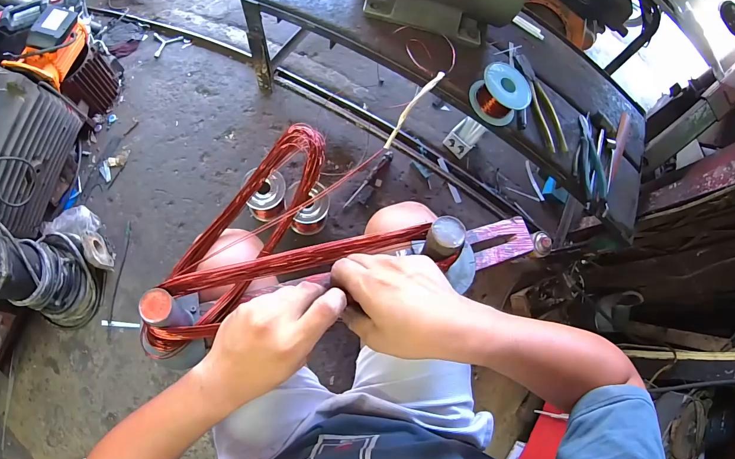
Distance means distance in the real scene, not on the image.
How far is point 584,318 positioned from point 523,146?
717 mm

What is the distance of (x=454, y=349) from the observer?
0.928ft

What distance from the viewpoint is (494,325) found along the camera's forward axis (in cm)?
30.1

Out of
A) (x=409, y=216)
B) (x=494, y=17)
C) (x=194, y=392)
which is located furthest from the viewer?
(x=494, y=17)

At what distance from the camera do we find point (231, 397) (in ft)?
0.912

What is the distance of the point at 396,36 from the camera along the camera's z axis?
653 mm

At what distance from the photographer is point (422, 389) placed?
428 mm

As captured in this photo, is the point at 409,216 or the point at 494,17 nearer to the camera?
the point at 409,216

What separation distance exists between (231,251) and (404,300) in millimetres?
218

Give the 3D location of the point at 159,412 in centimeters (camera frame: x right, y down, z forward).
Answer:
(-19.0, 17.5, 27.1)

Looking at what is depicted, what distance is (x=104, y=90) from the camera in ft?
2.719

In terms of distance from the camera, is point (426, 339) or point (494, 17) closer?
point (426, 339)

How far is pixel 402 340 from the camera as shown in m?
0.287

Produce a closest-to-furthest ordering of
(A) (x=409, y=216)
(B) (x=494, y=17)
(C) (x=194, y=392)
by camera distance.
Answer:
(C) (x=194, y=392)
(A) (x=409, y=216)
(B) (x=494, y=17)

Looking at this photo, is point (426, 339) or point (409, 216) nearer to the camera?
point (426, 339)

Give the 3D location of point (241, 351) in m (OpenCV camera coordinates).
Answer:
(-0.103, 0.101, 0.277)

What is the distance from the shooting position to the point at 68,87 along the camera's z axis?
680 mm

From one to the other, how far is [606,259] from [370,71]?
0.901 metres

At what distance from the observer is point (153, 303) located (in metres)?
0.293

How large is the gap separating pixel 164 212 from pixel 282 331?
0.758 m

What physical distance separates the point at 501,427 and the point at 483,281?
438 mm

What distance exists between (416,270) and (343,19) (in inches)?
22.53

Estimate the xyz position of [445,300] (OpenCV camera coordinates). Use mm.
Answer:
(68, 59, 303)
